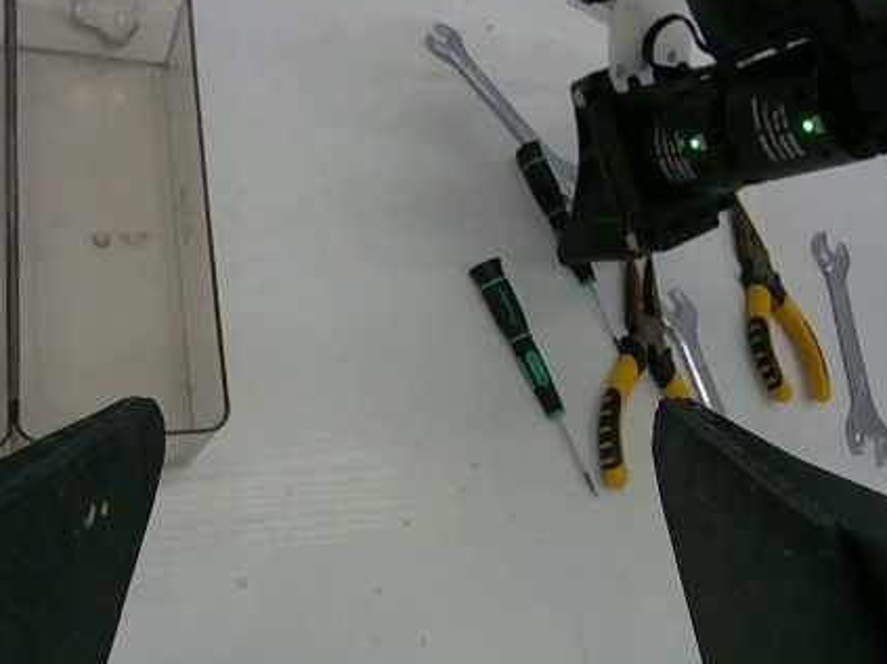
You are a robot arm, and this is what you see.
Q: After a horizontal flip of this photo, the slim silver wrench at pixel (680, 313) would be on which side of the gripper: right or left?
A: left
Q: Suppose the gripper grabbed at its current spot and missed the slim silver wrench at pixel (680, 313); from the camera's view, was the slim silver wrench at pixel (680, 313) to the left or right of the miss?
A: right
